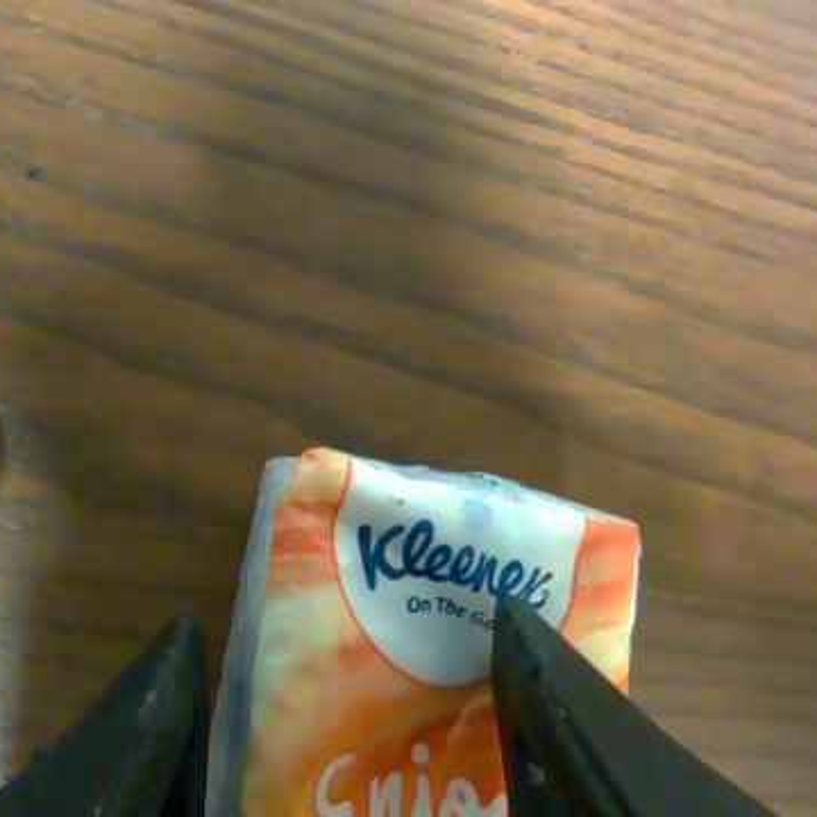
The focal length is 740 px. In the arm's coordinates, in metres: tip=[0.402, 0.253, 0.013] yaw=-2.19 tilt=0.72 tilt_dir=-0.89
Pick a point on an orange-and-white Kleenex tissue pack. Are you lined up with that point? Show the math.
Orange-and-white Kleenex tissue pack: pixel (441, 591)
Where the gripper would land if it went straight down: (330, 675)
Error right in the image ≈ 0.013 m
Error up in the image ≈ 0.011 m
Image right, in the arm's axes = (cos(yaw), sin(yaw)) = (cos(-2.19), sin(-2.19)) = (-0.580, -0.814)
Image up, in the arm's axes = (-sin(yaw), cos(yaw)) = (0.814, -0.580)
Move = error right * image right + error up * image up = 0.013 * (-0.580, -0.814) + 0.011 * (0.814, -0.580) = (0.001, -0.017) m
Goal = tip + move = (0.402, 0.253) + (0.001, -0.017) = (0.403, 0.236) m
Length of the move = sqrt(0.001^2 + (-0.017)^2) = 0.017 m
Lined up (within 0.02 m)? 0.017 < 0.02, so yes
